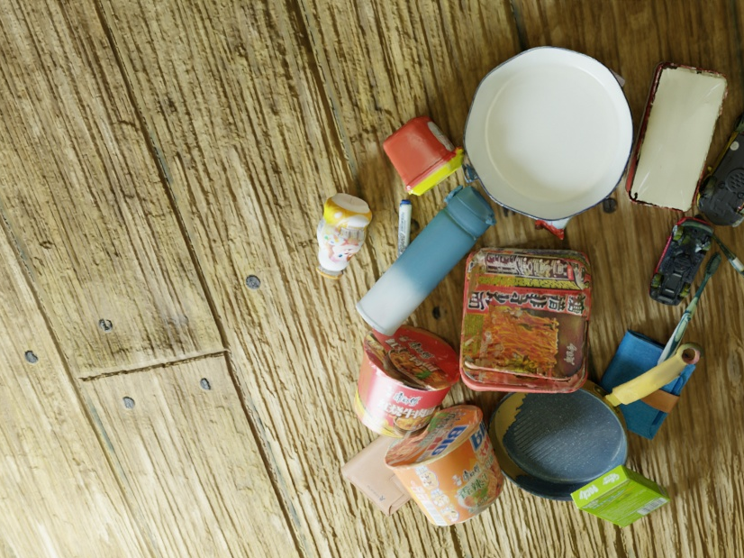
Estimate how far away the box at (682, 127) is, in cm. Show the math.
Edge pixels: (695, 67), (657, 206)
Real size ≈ 17.4 cm
Size in pixels = √((695 − 657)² + (206 − 67)²) = 144 px
Focal length ≈ 830 px
Depth = focal length × real size / size in pixels = 830 × 17.4 / 144 = 100.3 cm
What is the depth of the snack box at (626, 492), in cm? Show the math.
Edge pixels: (571, 495), (668, 500)
Real size ≈ 13.7 cm
Size in pixels = √((668 − 571)² + (500 − 495)²) = 97 px
Depth = focal length × real size / size in pixels = 830 × 13.7 / 97 = 117.2 cm
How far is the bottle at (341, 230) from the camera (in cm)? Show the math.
Edge pixels: (352, 195), (327, 277)
Real size ≈ 11.3 cm
Size in pixels = √((352 − 327)² + (277 − 195)²) = 86 px
Depth = focal length × real size / size in pixels = 830 × 11.3 / 86 = 109.1 cm
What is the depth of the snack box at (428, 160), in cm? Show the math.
Edge pixels: (406, 191), (462, 149)
Real size ≈ 8.7 cm
Size in pixels = √((462 − 406)² + (191 − 149)²) = 70 px
Depth = focal length × real size / size in pixels = 830 × 8.7 / 70 = 103.2 cm
